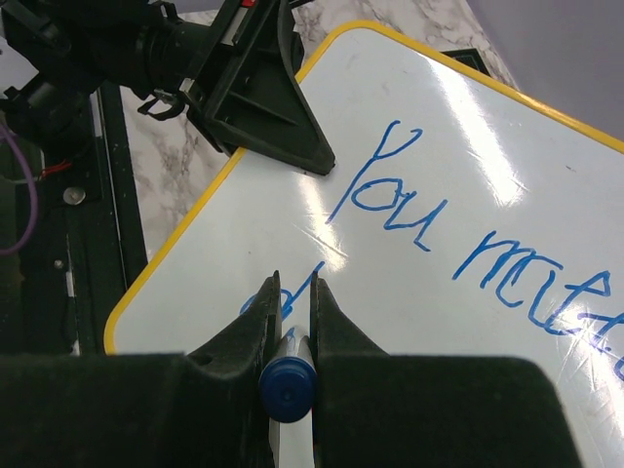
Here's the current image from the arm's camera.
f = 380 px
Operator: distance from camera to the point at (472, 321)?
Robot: Looks like 20.1 centimetres.
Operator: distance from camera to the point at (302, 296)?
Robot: Looks like 21.5 centimetres.
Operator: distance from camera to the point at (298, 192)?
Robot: Looks like 23.6 centimetres.
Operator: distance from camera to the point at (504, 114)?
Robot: Looks like 23.3 centimetres.
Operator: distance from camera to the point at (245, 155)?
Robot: Looks like 24.6 centimetres.
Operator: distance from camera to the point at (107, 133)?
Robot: Looks like 59.6 centimetres.
